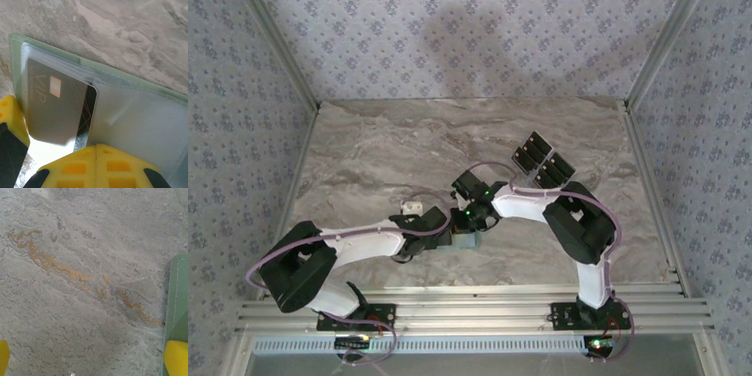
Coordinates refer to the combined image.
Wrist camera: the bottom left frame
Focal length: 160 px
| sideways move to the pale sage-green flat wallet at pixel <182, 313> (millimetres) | 56 right |
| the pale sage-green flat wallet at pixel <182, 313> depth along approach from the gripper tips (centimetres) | 1.1 |
